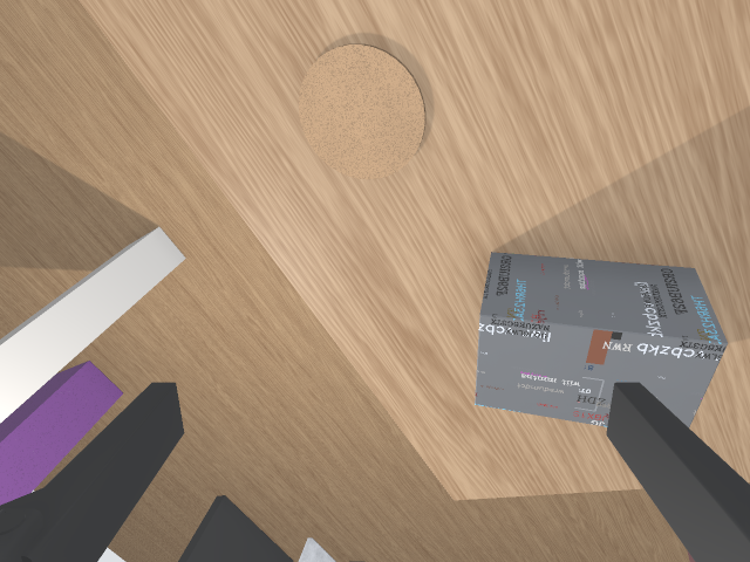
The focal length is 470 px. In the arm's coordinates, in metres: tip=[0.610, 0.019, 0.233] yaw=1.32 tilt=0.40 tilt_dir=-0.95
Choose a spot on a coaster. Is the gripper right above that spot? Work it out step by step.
Coaster: pixel (362, 111)
Going straight down, the gripper lands at: (493, 102)
Error right in the picture ≈ -0.096 m
Error up in the picture ≈ -0.010 m
Picture right, in the arm's axes = (cos(yaw), sin(yaw)) = (cos(1.32), sin(1.32)) = (0.248, 0.969)
Picture up, in the arm's axes = (-sin(yaw), cos(yaw)) = (-0.969, 0.248)
Move = error right × picture right + error up × picture up = -0.096 × (0.248, 0.969) + (-0.010) × (-0.969, 0.248) = (-0.014, -0.096) m
New position = tip + move = (0.610, 0.019) + (-0.014, -0.096) = (0.596, -0.077) m
Distance to move = √((-0.014)² + (-0.096)²) = 0.097 m
Lined up (within 0.02 m)? 0.097 ≥ 0.02, so no
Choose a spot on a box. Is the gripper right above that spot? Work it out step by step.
Box: pixel (593, 336)
Going straight down, the gripper lands at: (493, 102)
Error right in the picture ≈ 0.088 m
Error up in the picture ≈ -0.125 m
Picture right, in the arm's axes = (cos(yaw), sin(yaw)) = (cos(1.32), sin(1.32)) = (0.248, 0.969)
Picture up, in the arm's axes = (-sin(yaw), cos(yaw)) = (-0.969, 0.248)
Move = error right × picture right + error up × picture up = 0.088 × (0.248, 0.969) + (-0.125) × (-0.969, 0.248) = (0.143, 0.054) m
New position = tip + move = (0.610, 0.019) + (0.143, 0.054) = (0.753, 0.073) m
Distance to move = √(0.143² + 0.054²) = 0.153 m
Lined up (within 0.02 m)? 0.153 ≥ 0.02, so no
